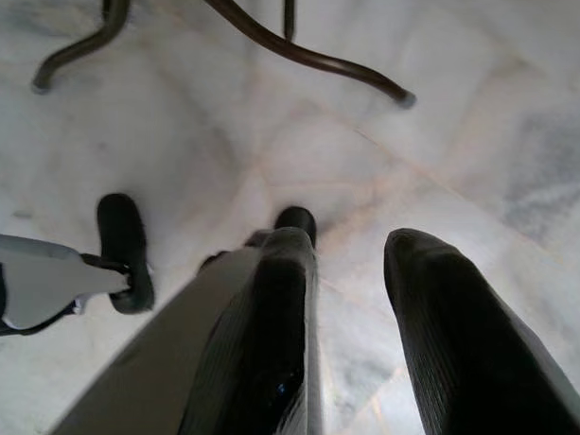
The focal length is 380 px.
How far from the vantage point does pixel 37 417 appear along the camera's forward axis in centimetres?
66.2

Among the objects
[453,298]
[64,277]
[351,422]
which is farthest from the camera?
[351,422]

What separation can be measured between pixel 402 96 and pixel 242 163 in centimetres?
28.4

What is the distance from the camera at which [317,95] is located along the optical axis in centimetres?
64.5

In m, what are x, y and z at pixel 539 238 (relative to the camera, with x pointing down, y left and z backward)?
(0.035, -0.415, -0.633)

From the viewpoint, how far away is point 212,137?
65.1 cm

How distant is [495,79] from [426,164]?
0.18m

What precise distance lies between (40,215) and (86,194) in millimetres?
89

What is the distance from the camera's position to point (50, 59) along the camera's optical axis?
64.9cm

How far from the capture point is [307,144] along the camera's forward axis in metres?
0.65

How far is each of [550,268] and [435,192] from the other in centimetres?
22.6

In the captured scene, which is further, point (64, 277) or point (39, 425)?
point (39, 425)

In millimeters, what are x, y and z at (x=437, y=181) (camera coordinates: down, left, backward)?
(-61, -246, -637)

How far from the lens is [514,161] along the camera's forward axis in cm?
63.7

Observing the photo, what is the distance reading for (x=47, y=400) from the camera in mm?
659

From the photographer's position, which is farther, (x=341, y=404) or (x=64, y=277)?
(x=341, y=404)

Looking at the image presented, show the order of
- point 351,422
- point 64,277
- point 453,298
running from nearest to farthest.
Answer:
point 453,298 < point 64,277 < point 351,422

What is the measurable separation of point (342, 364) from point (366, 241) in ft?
0.68

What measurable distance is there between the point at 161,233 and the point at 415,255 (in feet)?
2.05

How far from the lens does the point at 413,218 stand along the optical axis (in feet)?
2.08

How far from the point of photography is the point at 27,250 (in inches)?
14.50

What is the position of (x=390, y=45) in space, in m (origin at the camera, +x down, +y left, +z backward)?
(-0.289, -0.169, -0.639)
